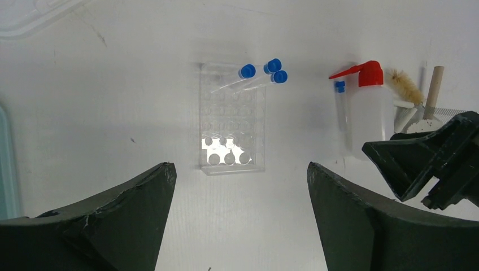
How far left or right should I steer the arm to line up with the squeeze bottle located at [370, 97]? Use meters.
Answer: right 0.188
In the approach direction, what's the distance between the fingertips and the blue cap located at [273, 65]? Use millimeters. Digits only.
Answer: 137
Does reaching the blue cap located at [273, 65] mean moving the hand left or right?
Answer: right
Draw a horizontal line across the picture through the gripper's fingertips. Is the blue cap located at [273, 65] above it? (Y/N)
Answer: Y.
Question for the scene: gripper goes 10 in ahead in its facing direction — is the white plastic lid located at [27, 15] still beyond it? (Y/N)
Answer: N.
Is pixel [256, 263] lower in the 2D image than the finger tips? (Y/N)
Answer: Y.
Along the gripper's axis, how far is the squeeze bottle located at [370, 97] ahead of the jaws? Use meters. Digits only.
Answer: 0.196
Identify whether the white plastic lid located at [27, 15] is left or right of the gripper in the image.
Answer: left
